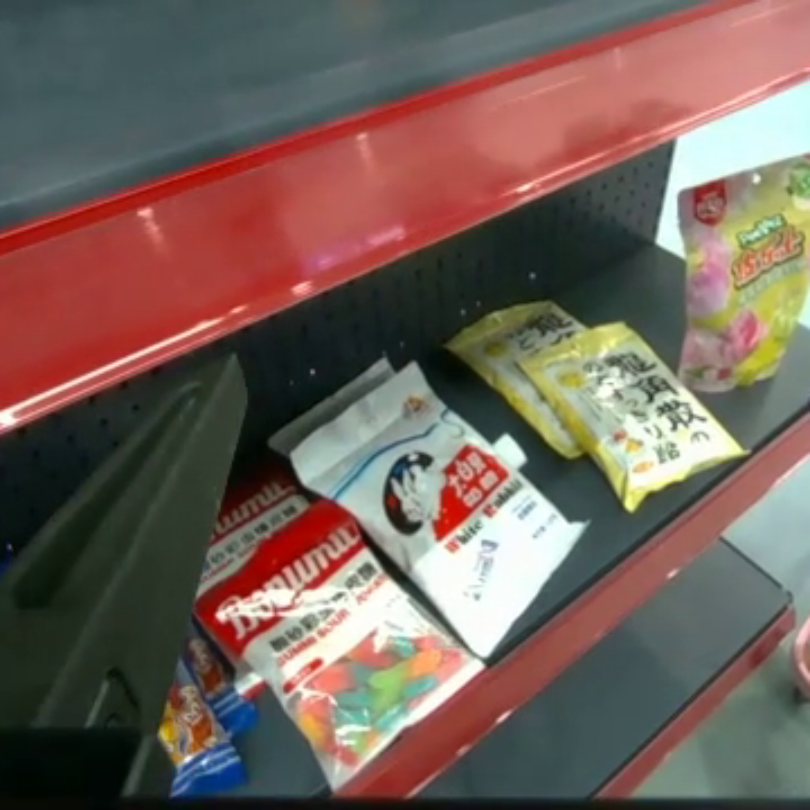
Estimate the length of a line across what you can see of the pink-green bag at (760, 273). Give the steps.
Real span ≈ 19.6 cm
Edges: (760, 167), (760, 381)
Apparent span = 381 - 167 = 214 px
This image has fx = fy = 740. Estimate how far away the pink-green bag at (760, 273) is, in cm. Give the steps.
Depth = focal length * real span / apparent span = 740 * 19.6 / 214 = 67.8 cm
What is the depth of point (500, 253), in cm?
72.9
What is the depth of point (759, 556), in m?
1.051
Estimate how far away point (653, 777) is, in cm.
90.4
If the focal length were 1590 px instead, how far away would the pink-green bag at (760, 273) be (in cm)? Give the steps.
Depth = focal length * real span / apparent span = 1590 * 19.6 / 214 = 145.6 cm
